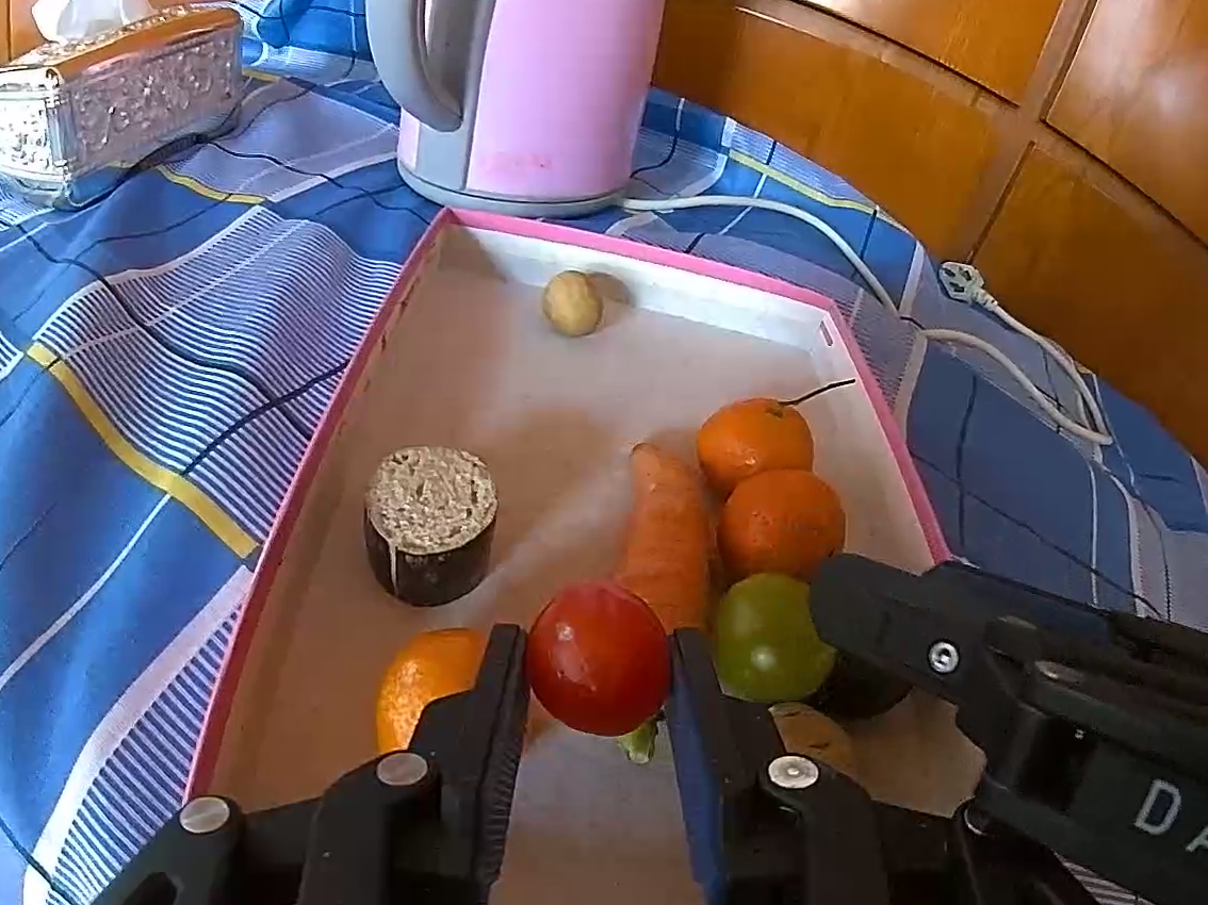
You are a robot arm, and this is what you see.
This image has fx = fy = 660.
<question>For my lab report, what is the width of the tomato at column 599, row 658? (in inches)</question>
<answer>About 1.0 inches across.</answer>
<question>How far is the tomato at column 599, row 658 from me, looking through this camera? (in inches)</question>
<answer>Its depth is about 4.1 inches.</answer>
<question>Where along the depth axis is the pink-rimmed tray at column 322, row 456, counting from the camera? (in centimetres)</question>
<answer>The camera is 16.0 centimetres from the pink-rimmed tray at column 322, row 456.</answer>
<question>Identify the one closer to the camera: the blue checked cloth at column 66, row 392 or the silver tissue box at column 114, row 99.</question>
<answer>The closer one is the blue checked cloth.</answer>
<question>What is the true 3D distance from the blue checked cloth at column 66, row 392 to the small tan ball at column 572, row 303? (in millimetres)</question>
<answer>Estimated: 195 millimetres.</answer>
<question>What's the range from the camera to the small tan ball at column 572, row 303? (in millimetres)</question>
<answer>248 millimetres.</answer>
